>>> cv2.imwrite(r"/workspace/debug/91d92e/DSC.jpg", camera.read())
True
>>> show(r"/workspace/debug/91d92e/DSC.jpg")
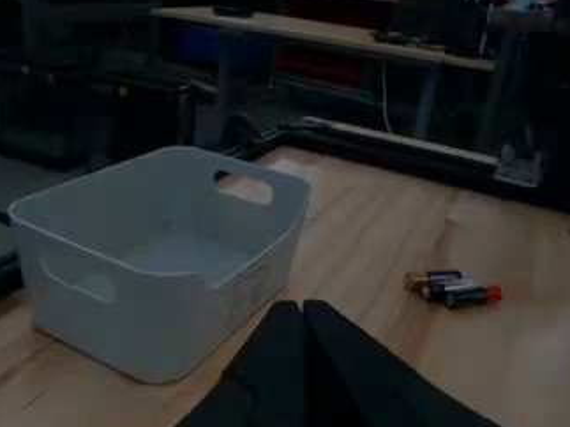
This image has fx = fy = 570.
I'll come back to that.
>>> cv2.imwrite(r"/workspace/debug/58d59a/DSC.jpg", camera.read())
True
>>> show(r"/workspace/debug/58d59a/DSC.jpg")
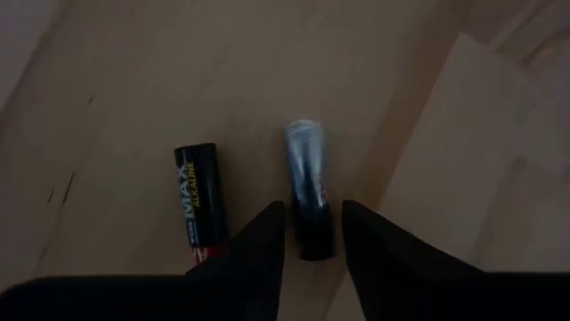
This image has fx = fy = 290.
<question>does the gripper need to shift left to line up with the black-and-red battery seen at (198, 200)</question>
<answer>yes</answer>
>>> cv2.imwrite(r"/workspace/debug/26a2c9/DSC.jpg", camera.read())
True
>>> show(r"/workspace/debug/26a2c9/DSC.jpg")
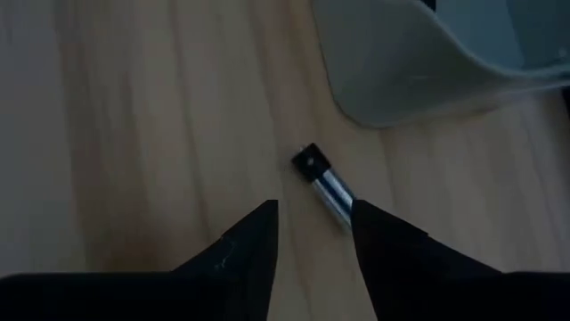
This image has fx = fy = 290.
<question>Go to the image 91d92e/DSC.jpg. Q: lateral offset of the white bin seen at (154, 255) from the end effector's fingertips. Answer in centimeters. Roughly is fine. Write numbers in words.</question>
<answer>left by nine centimetres</answer>
